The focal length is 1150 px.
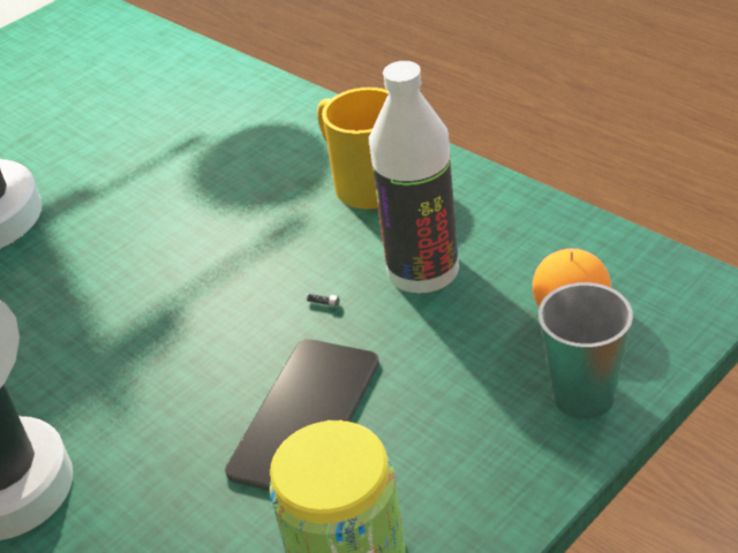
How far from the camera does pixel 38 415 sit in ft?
3.26

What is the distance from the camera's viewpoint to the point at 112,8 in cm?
154.7

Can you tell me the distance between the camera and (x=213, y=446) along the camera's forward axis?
3.103 feet

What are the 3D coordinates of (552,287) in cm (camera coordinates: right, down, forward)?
(15.5, 0.9, 97.0)

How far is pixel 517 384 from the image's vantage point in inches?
37.79

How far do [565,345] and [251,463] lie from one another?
0.27 meters

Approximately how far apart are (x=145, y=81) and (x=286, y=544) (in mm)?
761

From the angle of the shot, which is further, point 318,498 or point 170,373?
point 170,373

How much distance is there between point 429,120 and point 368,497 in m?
0.34

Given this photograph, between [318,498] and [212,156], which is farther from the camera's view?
[212,156]

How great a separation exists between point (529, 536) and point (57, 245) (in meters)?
0.59

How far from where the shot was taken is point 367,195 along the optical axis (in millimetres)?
1148

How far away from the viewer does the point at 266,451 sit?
92.5cm

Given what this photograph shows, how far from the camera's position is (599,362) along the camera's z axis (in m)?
0.87

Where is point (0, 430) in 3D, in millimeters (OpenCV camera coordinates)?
(-274, 115, 862)

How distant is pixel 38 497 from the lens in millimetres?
888
